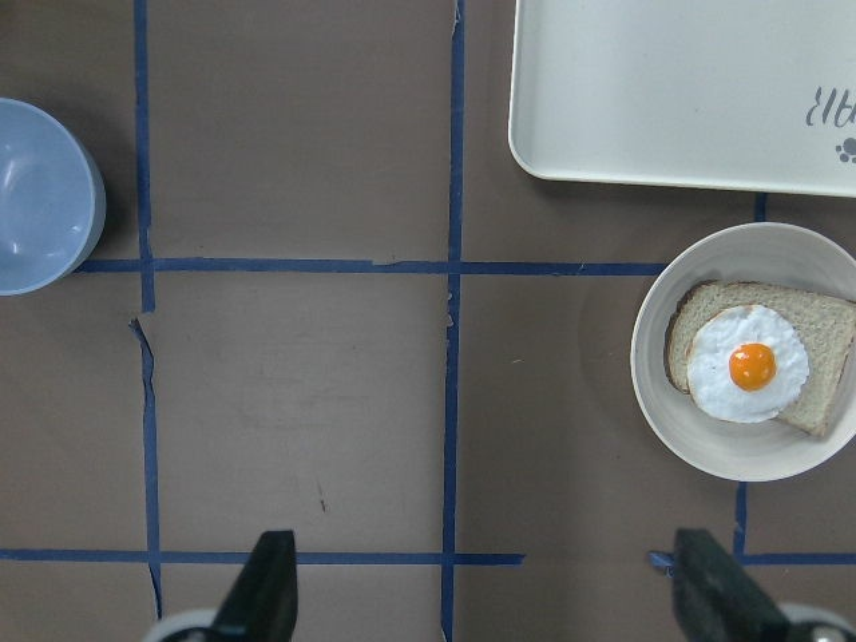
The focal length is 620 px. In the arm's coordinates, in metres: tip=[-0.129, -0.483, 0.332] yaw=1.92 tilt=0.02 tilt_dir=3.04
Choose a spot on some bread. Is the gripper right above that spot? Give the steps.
Bread: pixel (821, 320)
Going straight down, the gripper lands at: (443, 358)
Gap right in the picture ≈ 0.292 m
Gap up in the picture ≈ 0.030 m
Picture right, in the arm's axes = (cos(yaw), sin(yaw)) = (cos(1.92), sin(1.92)) = (-0.342, 0.940)
Picture up, in the arm's axes = (-sin(yaw), cos(yaw)) = (-0.940, -0.342)
Move = gap right * picture right + gap up * picture up = 0.292 * (-0.342, 0.940) + 0.030 * (-0.940, -0.342) = (-0.128, 0.264) m
Target = tip + move = (-0.129, -0.483) + (-0.128, 0.264) = (-0.257, -0.219) m
Length of the move = sqrt((-0.128)^2 + 0.264^2) = 0.293 m
Lined up (within 0.02 m)? 0.293 >= 0.02, so no
